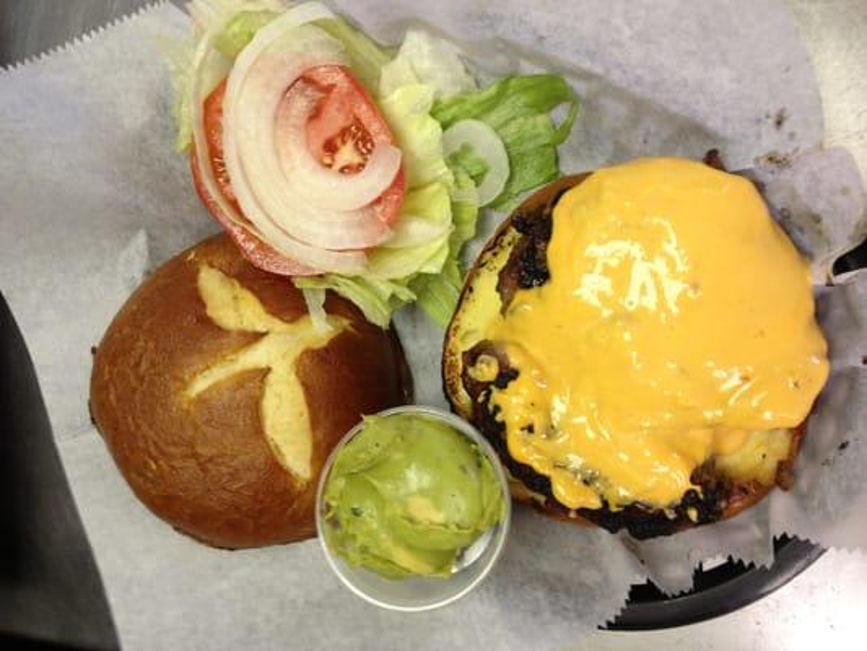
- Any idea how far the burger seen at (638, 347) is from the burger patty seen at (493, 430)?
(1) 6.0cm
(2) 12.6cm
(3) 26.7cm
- 1
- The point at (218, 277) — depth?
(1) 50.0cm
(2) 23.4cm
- 1
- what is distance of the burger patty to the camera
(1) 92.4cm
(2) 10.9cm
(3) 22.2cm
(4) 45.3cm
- 4
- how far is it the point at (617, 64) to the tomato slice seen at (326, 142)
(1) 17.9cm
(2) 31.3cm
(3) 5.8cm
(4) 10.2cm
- 4
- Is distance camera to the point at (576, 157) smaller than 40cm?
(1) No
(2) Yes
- 1
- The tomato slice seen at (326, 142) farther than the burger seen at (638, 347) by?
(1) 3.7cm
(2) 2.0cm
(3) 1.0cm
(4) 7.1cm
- 4
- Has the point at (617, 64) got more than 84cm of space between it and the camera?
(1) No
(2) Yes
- 1
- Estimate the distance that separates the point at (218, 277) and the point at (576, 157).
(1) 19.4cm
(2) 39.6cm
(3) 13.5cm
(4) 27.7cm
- 3
